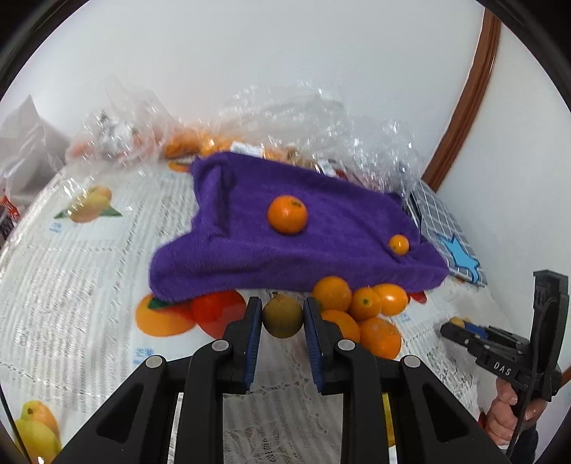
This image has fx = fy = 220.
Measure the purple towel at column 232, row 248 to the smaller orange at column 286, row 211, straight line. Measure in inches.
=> 3.4 in
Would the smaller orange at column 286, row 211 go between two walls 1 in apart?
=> no
